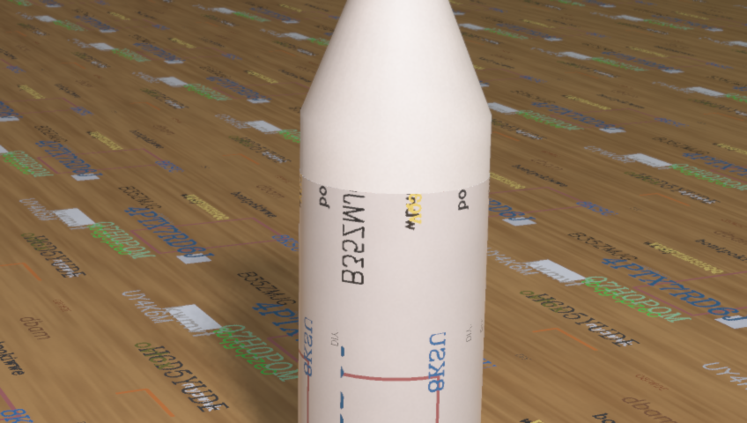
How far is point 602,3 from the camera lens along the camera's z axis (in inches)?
63.29

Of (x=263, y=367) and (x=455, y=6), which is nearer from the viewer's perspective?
(x=263, y=367)

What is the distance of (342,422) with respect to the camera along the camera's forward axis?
452 millimetres

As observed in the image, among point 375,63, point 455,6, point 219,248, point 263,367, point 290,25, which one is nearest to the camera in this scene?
point 375,63

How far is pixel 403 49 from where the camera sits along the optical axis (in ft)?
1.415

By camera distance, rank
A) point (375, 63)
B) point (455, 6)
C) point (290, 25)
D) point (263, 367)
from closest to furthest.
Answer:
point (375, 63) → point (263, 367) → point (290, 25) → point (455, 6)

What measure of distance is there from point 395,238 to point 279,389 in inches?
5.84

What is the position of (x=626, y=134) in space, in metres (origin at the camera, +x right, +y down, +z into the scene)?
(0.154, -0.047, 0.998)

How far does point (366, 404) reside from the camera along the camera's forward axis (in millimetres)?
448

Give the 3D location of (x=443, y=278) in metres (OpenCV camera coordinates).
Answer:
(0.019, 0.018, 0.442)

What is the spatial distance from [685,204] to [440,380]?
16.14 inches

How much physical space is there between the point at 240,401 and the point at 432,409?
0.123m

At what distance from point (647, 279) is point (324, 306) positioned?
0.940ft

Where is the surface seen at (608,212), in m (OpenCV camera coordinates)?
(0.116, 0.001, 0.813)

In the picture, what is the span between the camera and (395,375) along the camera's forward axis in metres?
0.445

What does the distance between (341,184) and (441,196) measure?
0.088 ft

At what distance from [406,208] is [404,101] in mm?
28

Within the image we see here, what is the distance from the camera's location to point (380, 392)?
0.447 metres

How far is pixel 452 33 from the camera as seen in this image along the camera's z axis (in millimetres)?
440

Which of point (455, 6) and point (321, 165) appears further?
point (455, 6)

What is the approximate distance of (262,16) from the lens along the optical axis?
1.474m

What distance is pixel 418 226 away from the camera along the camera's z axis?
1.429 ft

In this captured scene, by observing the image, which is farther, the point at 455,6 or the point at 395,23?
the point at 455,6
